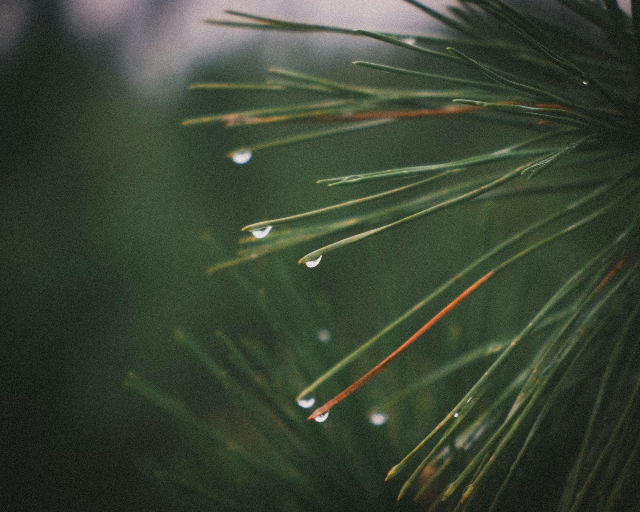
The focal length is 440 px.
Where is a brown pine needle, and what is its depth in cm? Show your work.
Location: (401, 347)
Opposite edges: (306, 418), (493, 271)
Span in the image = √((493 - 306)² + (418 - 271)²) = 238 px
Physical span ≈ 3.8 cm
Distance = focal length × physical span / span in the image = 440 × 3.8 / 238 = 7.0 cm
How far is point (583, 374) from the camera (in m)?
0.083
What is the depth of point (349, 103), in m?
0.092
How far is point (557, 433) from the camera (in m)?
0.087
